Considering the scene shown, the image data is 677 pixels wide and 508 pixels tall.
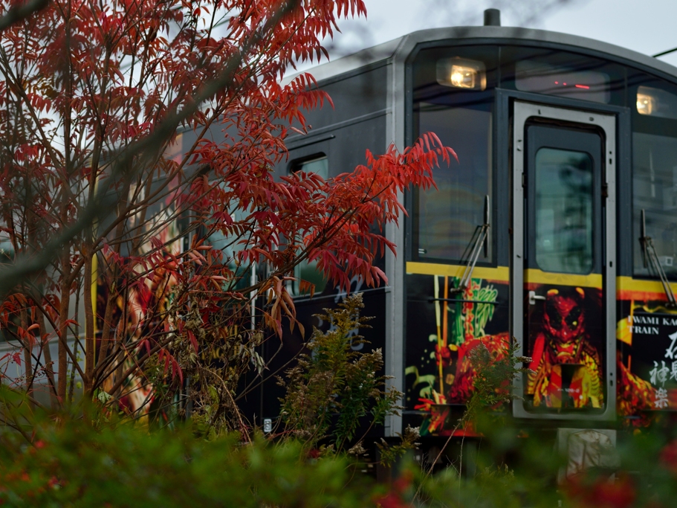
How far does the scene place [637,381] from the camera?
1258 centimetres

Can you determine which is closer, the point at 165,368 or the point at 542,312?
the point at 165,368

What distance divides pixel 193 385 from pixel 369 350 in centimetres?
144

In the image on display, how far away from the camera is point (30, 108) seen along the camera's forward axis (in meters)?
8.69

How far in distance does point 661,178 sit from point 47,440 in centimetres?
1038

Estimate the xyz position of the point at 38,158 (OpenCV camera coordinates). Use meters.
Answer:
(-1.46, -0.46, 9.28)

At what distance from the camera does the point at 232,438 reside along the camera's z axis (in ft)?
10.8

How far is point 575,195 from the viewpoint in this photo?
1272cm

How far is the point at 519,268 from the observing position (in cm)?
1211

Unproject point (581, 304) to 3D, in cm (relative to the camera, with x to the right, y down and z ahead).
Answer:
(159, 33, 1244)

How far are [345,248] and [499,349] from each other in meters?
2.60

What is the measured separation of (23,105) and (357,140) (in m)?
2.44

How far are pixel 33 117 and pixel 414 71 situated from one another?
344 centimetres

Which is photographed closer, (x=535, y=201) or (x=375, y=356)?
(x=375, y=356)

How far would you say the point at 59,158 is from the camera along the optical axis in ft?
30.6

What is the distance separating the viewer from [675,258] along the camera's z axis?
1326cm

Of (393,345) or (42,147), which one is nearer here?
(42,147)

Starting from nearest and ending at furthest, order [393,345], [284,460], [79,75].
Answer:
1. [284,460]
2. [79,75]
3. [393,345]

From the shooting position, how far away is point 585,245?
12.7 metres

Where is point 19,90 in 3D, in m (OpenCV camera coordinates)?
(-1.40, -0.72, 8.40)

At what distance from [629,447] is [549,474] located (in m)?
0.23

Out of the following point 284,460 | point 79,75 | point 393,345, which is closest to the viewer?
point 284,460

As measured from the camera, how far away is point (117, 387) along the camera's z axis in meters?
9.26
